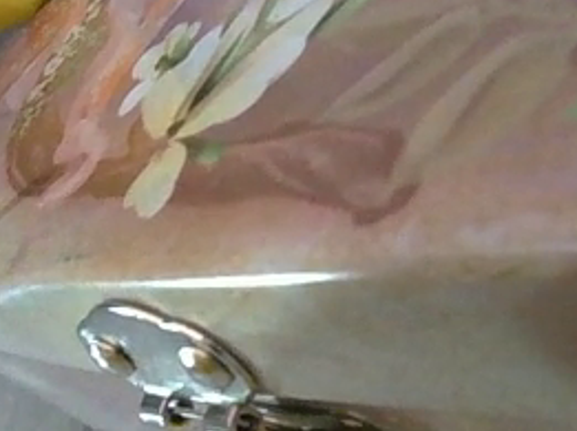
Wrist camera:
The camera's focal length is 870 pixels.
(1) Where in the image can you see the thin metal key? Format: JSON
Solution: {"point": null}
